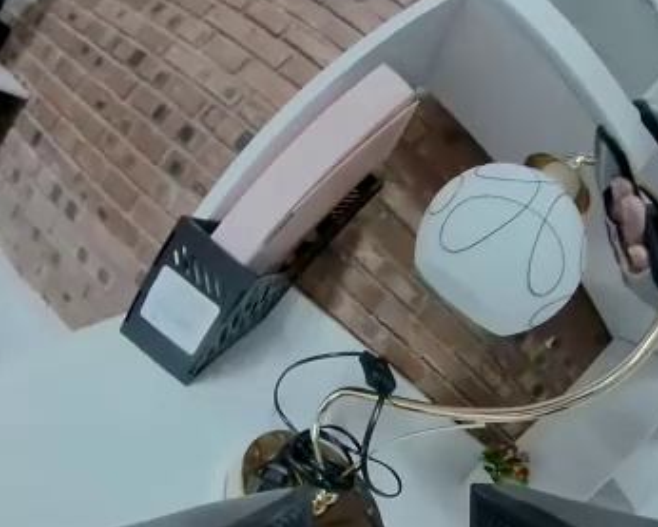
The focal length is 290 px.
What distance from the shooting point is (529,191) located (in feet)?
0.518

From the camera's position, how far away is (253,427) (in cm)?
26.0

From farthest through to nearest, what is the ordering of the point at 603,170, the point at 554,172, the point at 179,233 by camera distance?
the point at 179,233 > the point at 554,172 > the point at 603,170

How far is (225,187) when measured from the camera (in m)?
0.279

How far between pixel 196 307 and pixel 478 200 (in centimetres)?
23.2

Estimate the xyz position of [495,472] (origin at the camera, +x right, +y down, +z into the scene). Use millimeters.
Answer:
(304, 383, 378)

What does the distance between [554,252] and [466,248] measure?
55 mm

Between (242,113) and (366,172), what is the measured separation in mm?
362

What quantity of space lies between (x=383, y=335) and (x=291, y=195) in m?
0.424

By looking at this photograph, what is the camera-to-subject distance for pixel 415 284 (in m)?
0.577

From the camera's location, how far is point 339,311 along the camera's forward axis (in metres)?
0.588

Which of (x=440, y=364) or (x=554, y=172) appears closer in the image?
(x=554, y=172)

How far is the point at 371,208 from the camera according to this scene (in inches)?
22.69

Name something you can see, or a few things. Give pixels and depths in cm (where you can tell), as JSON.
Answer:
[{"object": "white globe shade", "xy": [501, 248], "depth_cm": 15.4}, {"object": "brick wall", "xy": [185, 33]}, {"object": "black file holder", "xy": [189, 309], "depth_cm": 24.5}, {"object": "small red-flowered plant", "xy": [504, 467], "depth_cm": 37.8}, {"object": "black cord", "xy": [339, 379]}]

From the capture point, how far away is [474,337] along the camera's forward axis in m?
0.572

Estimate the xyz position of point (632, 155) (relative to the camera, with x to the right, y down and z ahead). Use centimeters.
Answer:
(33.1, -15.7, 22.6)

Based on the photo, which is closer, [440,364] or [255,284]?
[255,284]

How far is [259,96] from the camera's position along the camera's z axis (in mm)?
580
